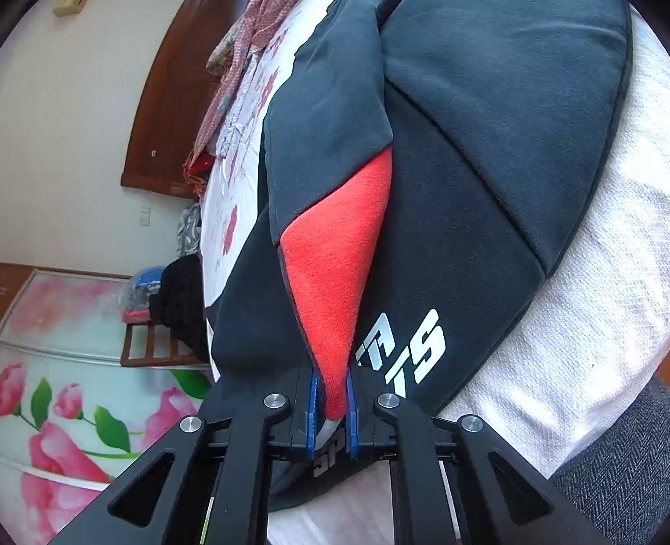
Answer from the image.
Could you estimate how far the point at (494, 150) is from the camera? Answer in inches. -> about 3.3 in
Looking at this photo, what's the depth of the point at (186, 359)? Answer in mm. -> about 1096 mm
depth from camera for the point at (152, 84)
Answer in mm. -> about 1155 mm
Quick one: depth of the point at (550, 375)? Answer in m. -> about 0.065 m
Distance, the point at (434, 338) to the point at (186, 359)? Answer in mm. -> about 1294 mm
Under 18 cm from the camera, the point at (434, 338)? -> yes
